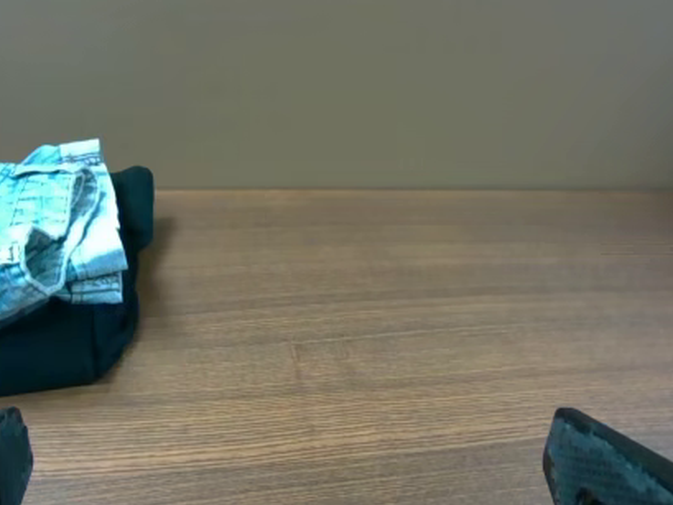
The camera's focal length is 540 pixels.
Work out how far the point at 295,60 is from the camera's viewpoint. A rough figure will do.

56 cm

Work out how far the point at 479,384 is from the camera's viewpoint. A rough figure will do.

38 cm

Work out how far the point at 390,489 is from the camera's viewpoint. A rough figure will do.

29 cm

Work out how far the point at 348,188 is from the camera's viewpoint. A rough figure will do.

65 cm

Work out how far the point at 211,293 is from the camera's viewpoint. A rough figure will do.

43 cm

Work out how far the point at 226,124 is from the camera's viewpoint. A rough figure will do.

58 cm

